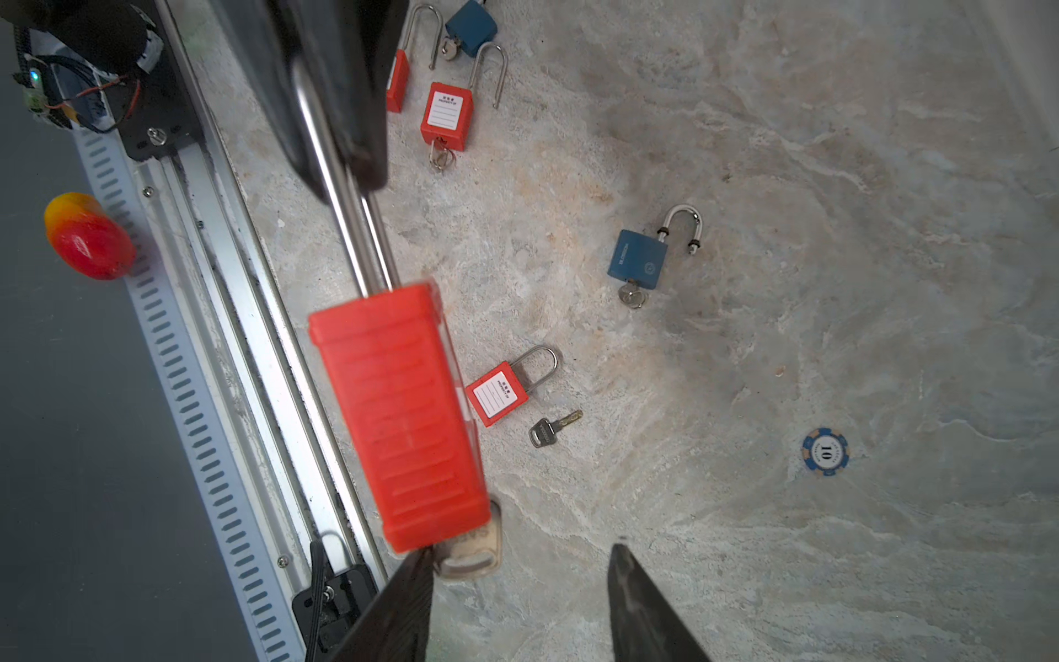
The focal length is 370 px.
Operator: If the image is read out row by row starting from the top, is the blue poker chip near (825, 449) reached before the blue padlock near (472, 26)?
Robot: no
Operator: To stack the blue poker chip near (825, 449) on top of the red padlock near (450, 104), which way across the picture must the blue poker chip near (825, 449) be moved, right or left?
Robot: left
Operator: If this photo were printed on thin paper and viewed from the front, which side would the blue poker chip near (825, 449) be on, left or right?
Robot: right
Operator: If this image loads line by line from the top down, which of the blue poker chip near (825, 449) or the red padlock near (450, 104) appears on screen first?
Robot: the red padlock
